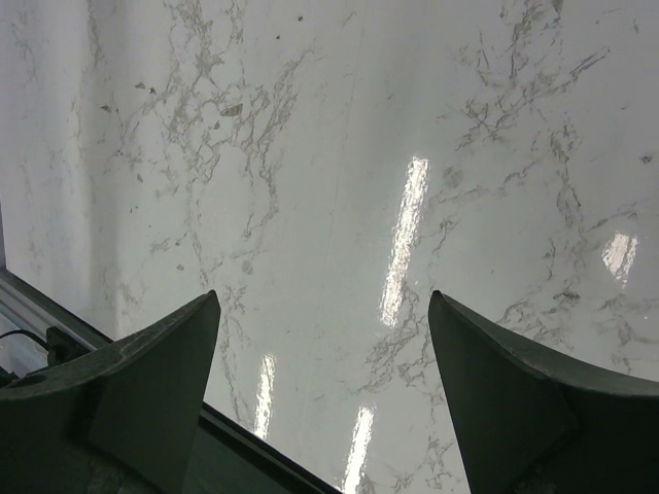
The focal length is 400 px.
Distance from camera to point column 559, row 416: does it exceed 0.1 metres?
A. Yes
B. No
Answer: B
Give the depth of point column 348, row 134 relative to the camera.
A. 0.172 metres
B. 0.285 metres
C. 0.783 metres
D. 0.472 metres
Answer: B
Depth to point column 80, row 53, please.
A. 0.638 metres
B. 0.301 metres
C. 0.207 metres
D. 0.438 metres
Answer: D
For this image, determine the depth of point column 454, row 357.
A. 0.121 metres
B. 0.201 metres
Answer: A
